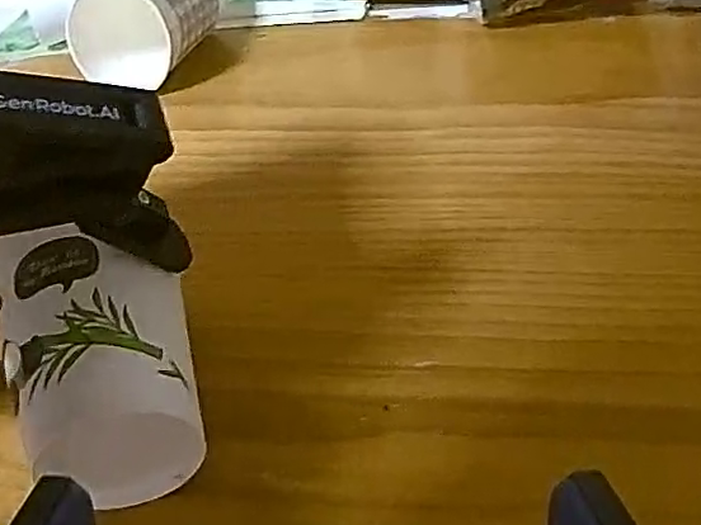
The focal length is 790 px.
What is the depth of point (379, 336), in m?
0.276
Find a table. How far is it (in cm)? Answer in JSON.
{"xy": [567, 336], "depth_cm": 26.2}
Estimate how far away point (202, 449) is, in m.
0.227
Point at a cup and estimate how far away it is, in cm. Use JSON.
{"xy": [103, 377], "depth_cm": 20.6}
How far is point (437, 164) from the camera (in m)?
0.346
